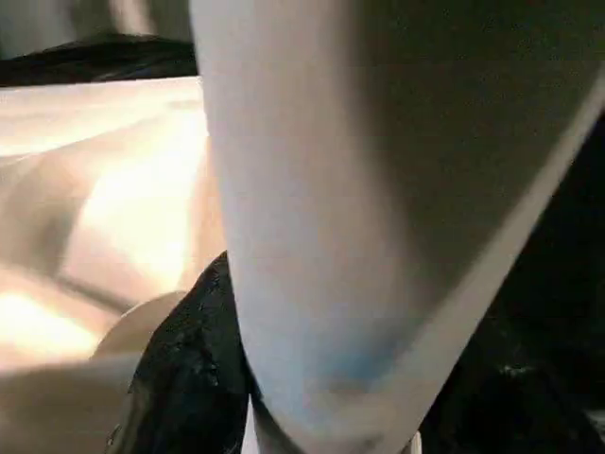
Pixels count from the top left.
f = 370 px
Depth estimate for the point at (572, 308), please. 9.0 inches
